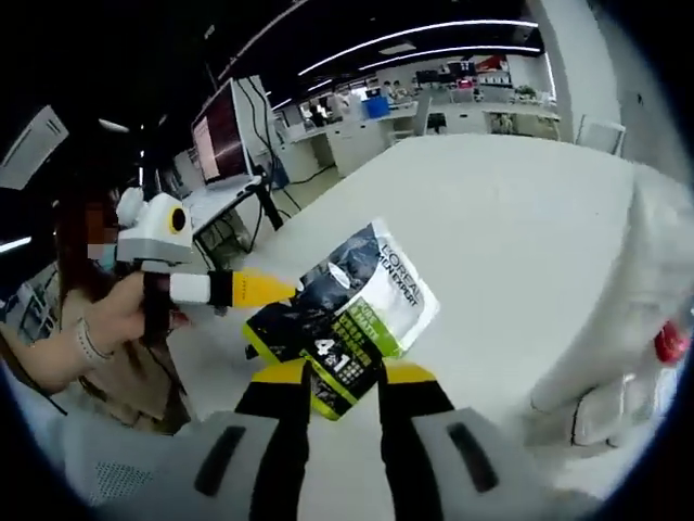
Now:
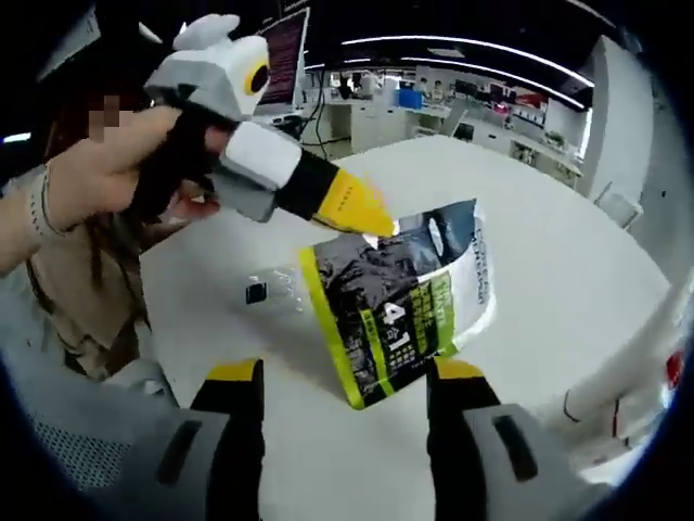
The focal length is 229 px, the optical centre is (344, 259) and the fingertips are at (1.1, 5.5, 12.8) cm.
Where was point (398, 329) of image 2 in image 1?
[335, 355]
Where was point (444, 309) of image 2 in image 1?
[371, 326]
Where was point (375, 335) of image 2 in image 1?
[318, 365]
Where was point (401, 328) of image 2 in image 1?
[337, 353]
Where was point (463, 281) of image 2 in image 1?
[382, 297]
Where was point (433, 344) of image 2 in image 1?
[376, 354]
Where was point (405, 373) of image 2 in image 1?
[361, 383]
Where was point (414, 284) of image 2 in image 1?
[333, 319]
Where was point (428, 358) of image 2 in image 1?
[378, 366]
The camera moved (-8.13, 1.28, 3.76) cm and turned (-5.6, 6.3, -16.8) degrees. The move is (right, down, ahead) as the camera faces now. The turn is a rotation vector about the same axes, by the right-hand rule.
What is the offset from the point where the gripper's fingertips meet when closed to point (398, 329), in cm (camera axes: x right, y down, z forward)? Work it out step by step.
Same point in image 1: (335, 355)
Lens distortion: small
With the camera's turn undone = (335, 355) rotated by (5.6, -6.3, 16.8) degrees = (287, 321)
Disparity in x = 287 - 398 = -111 px
Pixels from centre = 287 - 344 = -57 px
Depth = (focal length * move right - pixels from centre * move ahead) / disparity = (229 * (-8.13) - (-57) * 3.76) / (-111) = (-1861.77 - (-214.32)) / (-111) = -1647.45 / (-111) = 14.8 cm
Right of the camera ≈ 3.7 cm
Down from the camera ≈ 4.8 cm
Offset = (right, down, depth) - fingertips = (3.7, 4.8, 14.8) - (1.1, 5.5, 12.8) = (2.6, -0.7, 2.0) cm
Between the fingers? no
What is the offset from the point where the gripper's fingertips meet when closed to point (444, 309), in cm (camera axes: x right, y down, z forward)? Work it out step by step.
Same point in image 1: (371, 326)
Lens distortion: small
With the camera's turn undone = (371, 326) rotated by (5.6, -6.3, 16.8) degrees = (329, 304)
Disparity in x = 329 - 444 = -115 px
Pixels from centre = 329 - 344 = -15 px
Depth = (focal length * move right - pixels from centre * move ahead) / disparity = (229 * (-8.13) - (-15) * 3.76) / (-115) = (-1861.77 - (-56.4)) / (-115) = -1805.37 / (-115) = 15.7 cm
Right of the camera ≈ 7.4 cm
Down from the camera ≈ 3.8 cm
Offset = (right, down, depth) - fingertips = (7.4, 3.8, 15.7) - (1.1, 5.5, 12.8) = (6.3, -1.7, 2.9) cm
Between the fingers? no
